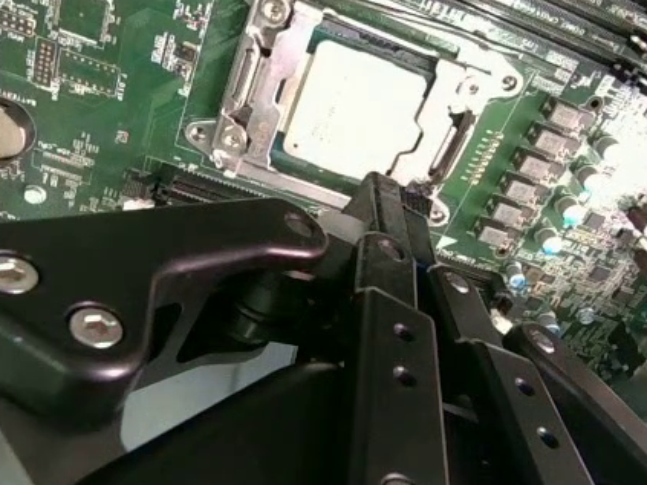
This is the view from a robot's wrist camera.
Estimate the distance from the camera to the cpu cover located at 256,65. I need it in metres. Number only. 0.197
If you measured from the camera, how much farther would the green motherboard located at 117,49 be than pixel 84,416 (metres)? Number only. 0.134
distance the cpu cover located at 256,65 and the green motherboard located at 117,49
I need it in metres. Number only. 0.047
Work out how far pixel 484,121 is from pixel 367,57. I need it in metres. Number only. 0.049
